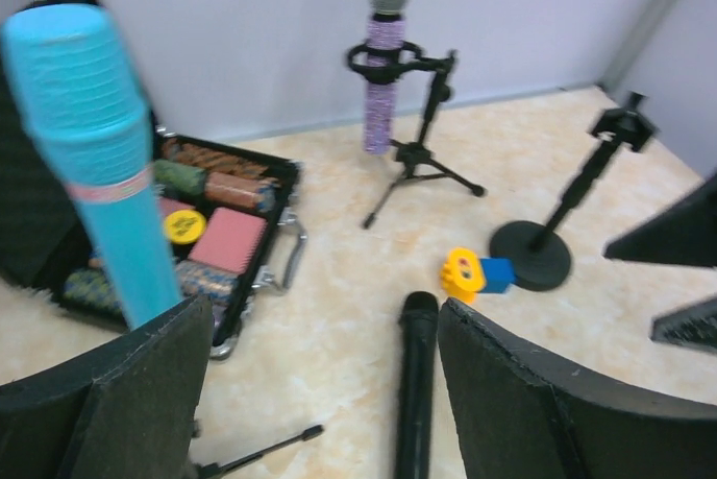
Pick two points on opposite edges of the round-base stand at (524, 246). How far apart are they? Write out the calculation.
Real span ≈ 10.4 cm
Edges: (506, 224), (558, 285)
Span in the image = √((558 − 506)² + (285 − 224)²) = 80 px
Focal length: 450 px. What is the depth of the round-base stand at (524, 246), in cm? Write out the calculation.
Depth = focal length × real span / span in the image = 450 × 10.4 / 80 = 58.5 cm
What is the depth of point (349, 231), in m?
0.609
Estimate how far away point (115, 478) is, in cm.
8.2
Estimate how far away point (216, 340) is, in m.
0.459
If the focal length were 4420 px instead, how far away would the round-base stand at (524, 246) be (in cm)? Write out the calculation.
Depth = focal length × real span / span in the image = 4420 × 10.4 / 80 = 574.6 cm
